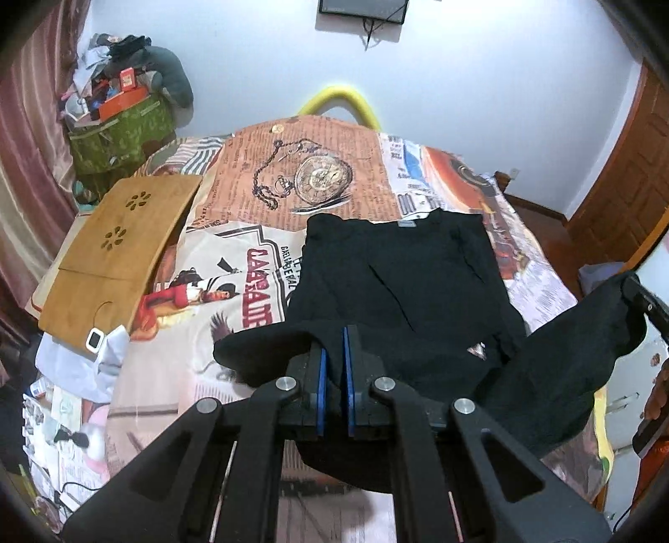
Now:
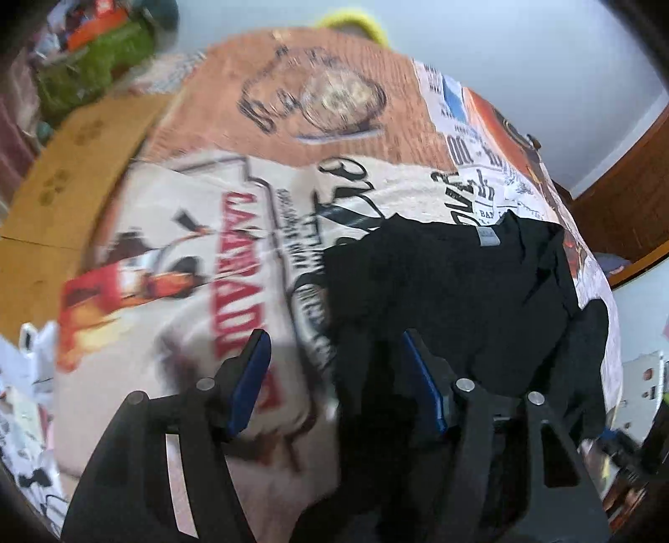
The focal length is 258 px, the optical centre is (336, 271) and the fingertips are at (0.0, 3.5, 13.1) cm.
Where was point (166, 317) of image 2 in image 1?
[216, 309]
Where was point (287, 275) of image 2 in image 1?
[283, 290]
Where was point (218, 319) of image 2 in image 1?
[245, 310]
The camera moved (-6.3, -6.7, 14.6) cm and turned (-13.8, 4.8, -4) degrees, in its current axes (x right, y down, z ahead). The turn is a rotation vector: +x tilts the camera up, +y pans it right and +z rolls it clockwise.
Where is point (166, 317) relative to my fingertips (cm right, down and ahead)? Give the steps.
In image 1: (216, 309)
Lens distortion: large, but it has little effect on this depth
Corrected for the turn = (216, 309) rotated by (13.8, -4.8, 4) degrees = (189, 237)
Parallax in y = 237 - 317 = -80 px
Pixels from centre = 237 - 271 = -34 px
Depth = (focal length * move down - pixels from centre * move ahead) / parallax = (258 * (-6.7) - (-34) * 14.6) / (-80) = (-1728.6 - (-496.4)) / (-80) = -1232.2 / (-80) = 15.4 cm
Right of the camera: about -12.2 cm
Down from the camera: about 3.3 cm
Offset = (right, down, depth) - fingertips = (-12.2, 3.3, 15.4) - (0.0, 3.5, 13.1) = (-12.2, -0.2, 2.3) cm
Between the fingers? no
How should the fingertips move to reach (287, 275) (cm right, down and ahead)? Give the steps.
In image 1: (283, 290)
Lens distortion: small
Corrected for the turn = (283, 290) rotated by (13.8, -4.8, 4) degrees = (260, 222)
Parallax in y = 222 - 275 = -53 px
Pixels from centre = 222 - 271 = -49 px
Depth = (focal length * move down - pixels from centre * move ahead) / parallax = (258 * (-6.7) - (-49) * 14.6) / (-53) = (-1728.6 - (-715.4)) / (-53) = -1013.2 / (-53) = 19.1 cm
Right of the camera = (x - centre x) * depth / focal length = (287 - 336) * 19.1 / 258 = -3.6 cm
Down from the camera = (y - centre y) * depth / focal length = (275 - 271) * 19.1 / 258 = 0.3 cm
Offset = (right, down, depth) - fingertips = (-3.6, 0.3, 19.1) - (0.0, 3.5, 13.1) = (-3.6, -3.2, 6.0) cm
Between the fingers? no
